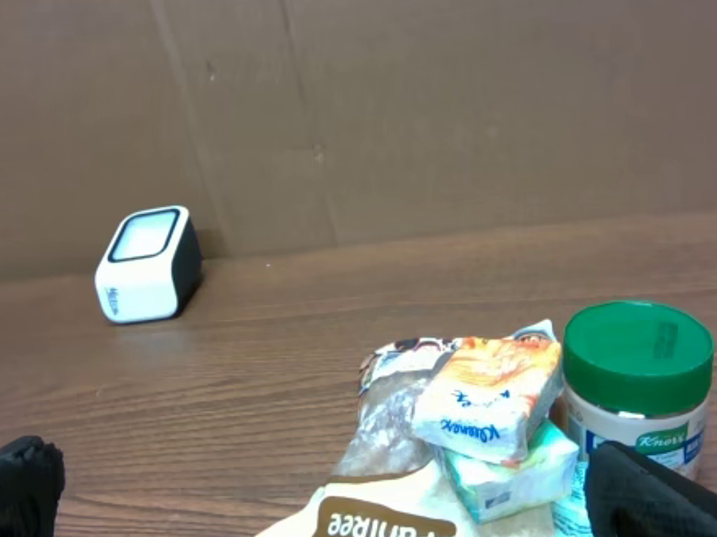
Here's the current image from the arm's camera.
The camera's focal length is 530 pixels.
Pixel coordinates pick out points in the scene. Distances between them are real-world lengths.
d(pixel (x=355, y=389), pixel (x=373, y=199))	10.9 in.
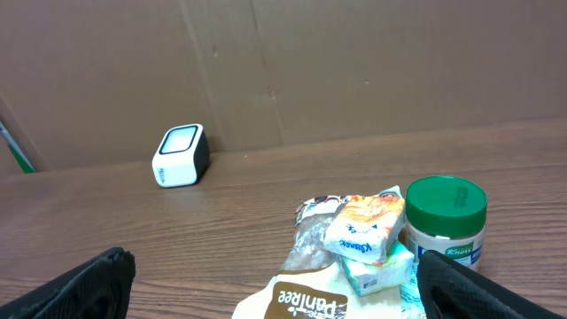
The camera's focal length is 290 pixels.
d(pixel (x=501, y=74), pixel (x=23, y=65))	41.5 in.
